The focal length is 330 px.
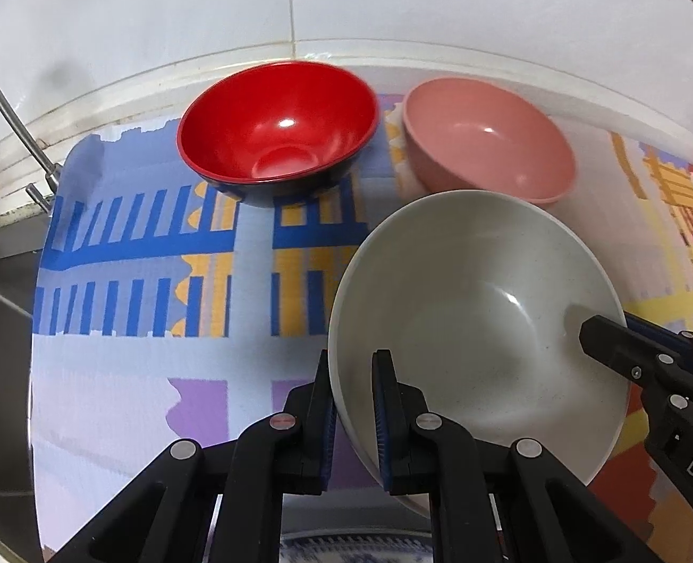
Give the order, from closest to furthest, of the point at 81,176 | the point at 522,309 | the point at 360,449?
the point at 360,449 < the point at 522,309 < the point at 81,176

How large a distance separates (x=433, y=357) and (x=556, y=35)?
0.968 ft

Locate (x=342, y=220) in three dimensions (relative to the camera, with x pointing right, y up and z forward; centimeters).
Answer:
(-0.3, 3.7, 19.9)

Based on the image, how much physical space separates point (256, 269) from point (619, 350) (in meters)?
0.184

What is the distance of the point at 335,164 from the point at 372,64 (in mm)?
146

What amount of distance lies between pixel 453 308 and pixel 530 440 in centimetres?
8.7

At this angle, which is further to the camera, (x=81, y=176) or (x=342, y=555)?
(x=81, y=176)

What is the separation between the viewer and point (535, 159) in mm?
196

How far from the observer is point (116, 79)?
0.193 metres

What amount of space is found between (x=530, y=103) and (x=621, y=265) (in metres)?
0.146

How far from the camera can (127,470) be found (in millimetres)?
131

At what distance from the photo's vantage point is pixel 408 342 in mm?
141

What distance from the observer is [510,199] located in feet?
0.400

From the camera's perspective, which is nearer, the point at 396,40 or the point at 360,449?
the point at 360,449

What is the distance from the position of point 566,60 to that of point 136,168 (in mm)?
399

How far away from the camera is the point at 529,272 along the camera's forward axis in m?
0.136

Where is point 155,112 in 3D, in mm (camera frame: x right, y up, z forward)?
(-168, 147, 223)

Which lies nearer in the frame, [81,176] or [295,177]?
[295,177]

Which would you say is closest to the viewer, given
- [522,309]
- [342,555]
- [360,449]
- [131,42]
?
[360,449]

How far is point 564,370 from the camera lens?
0.120m

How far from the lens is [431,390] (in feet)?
0.444

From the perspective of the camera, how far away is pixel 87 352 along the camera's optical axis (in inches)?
6.22

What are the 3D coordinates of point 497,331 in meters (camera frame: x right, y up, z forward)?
(0.072, -0.024, 0.144)
